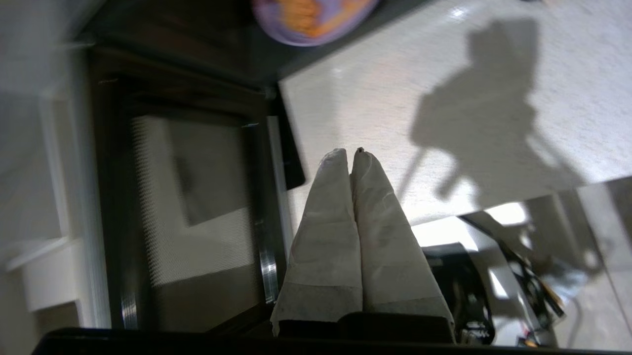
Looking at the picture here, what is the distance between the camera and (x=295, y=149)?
0.491 meters

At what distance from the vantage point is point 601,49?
30.4 cm

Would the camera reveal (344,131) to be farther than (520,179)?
Yes

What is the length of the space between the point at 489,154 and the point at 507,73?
8.9cm

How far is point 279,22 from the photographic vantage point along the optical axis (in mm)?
437

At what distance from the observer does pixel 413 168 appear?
0.398 metres

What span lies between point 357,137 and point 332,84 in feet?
0.282

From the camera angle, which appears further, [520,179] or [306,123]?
[306,123]

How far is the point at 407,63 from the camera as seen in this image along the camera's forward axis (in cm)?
39.6

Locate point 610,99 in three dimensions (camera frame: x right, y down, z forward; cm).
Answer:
(28.2, -7.7, 30.2)

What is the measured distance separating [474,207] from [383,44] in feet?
0.761

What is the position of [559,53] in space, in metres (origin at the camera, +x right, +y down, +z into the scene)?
(0.247, -0.128, 0.320)

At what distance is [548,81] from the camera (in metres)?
0.326

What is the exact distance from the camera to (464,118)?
36.7 cm

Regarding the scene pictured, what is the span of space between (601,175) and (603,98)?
2.93 inches

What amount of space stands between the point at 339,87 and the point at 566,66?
10.00 inches

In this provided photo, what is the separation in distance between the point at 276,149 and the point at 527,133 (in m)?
0.328

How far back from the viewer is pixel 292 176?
0.498 m

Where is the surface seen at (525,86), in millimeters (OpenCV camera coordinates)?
(222, -100, 336)

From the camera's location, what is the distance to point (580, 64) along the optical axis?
312 mm

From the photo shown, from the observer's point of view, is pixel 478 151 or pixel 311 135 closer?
pixel 478 151
